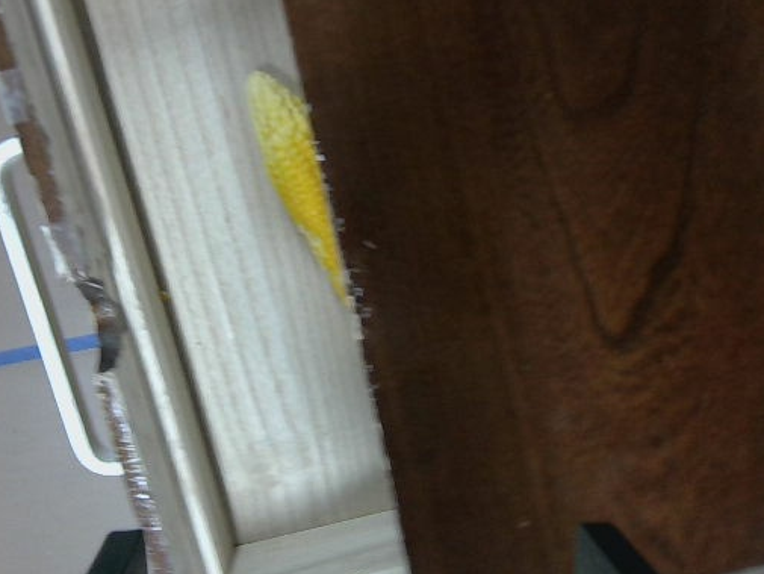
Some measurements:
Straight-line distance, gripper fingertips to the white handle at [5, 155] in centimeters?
24.2
